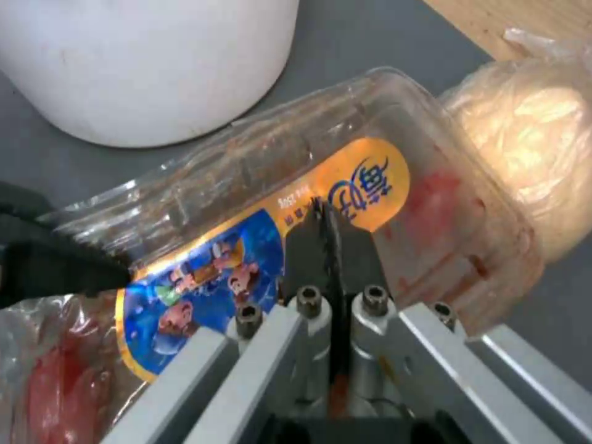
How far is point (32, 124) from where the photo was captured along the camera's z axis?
0.608 feet

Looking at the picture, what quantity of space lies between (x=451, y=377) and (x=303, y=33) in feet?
0.71

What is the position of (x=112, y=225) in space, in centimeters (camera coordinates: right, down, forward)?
(-8.7, 0.1, 14.0)

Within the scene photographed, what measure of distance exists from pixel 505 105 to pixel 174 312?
154 mm

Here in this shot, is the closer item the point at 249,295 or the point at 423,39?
the point at 249,295

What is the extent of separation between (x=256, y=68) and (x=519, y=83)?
13.2 cm

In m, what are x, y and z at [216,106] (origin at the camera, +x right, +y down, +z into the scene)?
(-0.047, -0.050, 0.173)

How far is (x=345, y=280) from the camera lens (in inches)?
3.78

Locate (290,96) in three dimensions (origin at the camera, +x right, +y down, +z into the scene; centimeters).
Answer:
(-0.5, -6.3, 19.9)

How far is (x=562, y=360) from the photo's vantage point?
5.01 inches

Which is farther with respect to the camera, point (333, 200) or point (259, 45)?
point (259, 45)

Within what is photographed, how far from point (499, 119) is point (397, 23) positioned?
14.0cm

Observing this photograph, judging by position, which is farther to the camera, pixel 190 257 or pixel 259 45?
pixel 259 45

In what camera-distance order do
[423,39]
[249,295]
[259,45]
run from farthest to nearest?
[423,39]
[259,45]
[249,295]

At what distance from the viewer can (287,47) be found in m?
0.20

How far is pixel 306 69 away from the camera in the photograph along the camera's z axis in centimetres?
21.1

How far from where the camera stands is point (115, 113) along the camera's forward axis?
153 mm

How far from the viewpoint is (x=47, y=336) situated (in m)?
0.12

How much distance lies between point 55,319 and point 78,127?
87 millimetres

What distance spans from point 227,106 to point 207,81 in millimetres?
20

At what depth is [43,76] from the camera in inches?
5.40

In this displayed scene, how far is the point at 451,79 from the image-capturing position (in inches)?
8.25

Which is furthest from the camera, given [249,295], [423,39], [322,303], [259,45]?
[423,39]
